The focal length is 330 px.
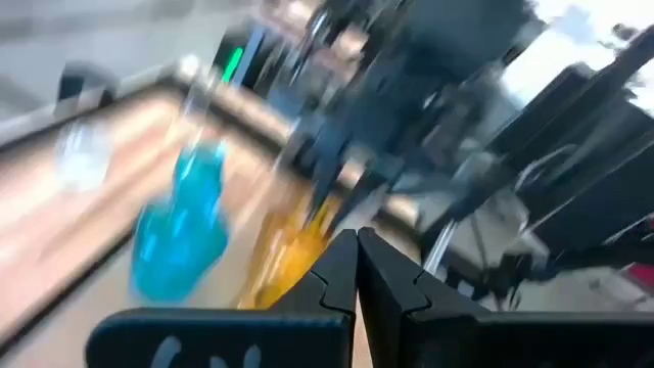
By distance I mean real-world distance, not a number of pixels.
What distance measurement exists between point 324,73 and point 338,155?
1520 millimetres

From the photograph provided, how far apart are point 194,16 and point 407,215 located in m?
3.42

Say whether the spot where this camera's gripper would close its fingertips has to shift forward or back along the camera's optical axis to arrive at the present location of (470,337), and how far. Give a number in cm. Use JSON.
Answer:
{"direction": "back", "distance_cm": 7.0}

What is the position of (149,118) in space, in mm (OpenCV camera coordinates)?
(-359, -137, 658)

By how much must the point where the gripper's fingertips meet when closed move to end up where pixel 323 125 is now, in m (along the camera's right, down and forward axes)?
(-0.015, -0.069, 0.160)

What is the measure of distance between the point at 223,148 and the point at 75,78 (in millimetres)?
284

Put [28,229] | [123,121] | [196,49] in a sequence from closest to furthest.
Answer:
[28,229], [123,121], [196,49]

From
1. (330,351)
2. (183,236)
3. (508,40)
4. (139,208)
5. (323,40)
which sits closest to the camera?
(330,351)

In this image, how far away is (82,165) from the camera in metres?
0.47

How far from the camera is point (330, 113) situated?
0.27 metres

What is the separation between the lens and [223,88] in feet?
2.89

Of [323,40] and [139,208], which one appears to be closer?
[139,208]

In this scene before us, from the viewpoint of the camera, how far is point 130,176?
1.760 ft

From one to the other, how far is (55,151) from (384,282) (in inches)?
23.80

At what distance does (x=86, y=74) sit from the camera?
1.929 ft

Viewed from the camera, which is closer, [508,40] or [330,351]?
[330,351]

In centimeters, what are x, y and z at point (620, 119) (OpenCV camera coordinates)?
(282.6, -65.6, 317.0)

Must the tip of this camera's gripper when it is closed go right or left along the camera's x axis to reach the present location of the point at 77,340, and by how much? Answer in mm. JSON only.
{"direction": "left", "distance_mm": 282}

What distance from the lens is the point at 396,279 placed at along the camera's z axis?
0.230 feet

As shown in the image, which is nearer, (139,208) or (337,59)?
(139,208)

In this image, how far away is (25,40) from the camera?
72.43 inches

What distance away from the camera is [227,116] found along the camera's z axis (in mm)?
797

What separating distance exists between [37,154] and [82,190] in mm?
84

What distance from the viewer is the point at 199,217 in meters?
0.25

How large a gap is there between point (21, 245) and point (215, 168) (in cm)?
24.3

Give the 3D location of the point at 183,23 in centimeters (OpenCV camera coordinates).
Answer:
(-138.2, -155.3, 311.3)

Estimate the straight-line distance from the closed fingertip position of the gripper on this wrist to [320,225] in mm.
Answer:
187
